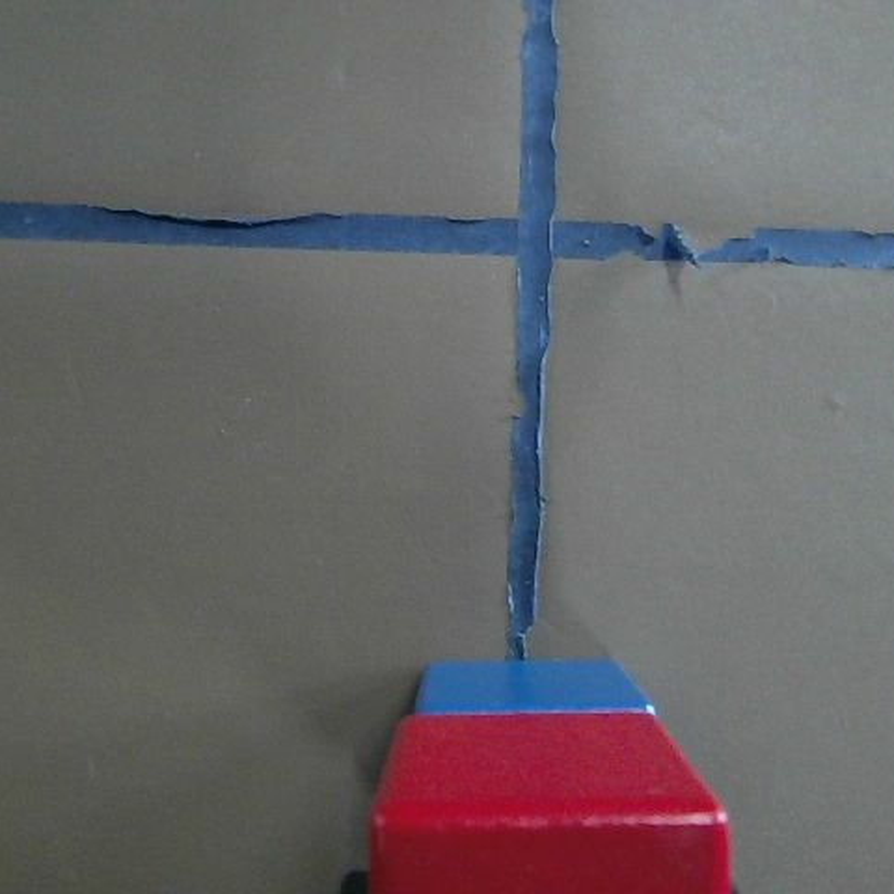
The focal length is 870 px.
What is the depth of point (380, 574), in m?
0.23
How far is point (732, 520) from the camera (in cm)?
22.7
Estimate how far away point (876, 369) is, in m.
0.23
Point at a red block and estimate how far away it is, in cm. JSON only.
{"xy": [494, 801], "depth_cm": 13.9}
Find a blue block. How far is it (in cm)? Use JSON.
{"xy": [589, 690], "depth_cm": 19.7}
